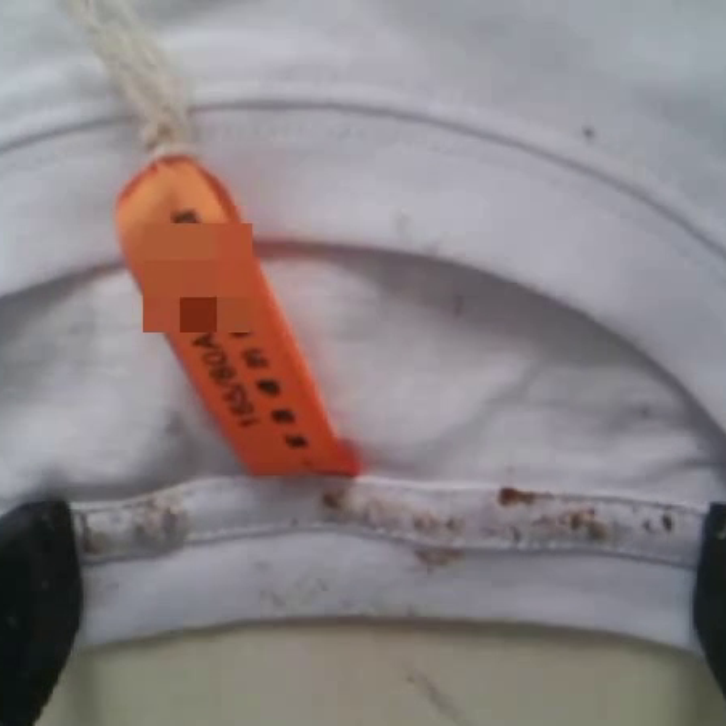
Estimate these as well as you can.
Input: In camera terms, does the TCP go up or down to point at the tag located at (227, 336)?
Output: Up.
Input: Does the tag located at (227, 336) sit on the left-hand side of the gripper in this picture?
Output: Yep.
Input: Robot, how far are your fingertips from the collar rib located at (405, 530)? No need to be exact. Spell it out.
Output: One centimetre.
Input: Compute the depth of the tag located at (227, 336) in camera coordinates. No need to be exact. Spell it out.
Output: Nine centimetres.
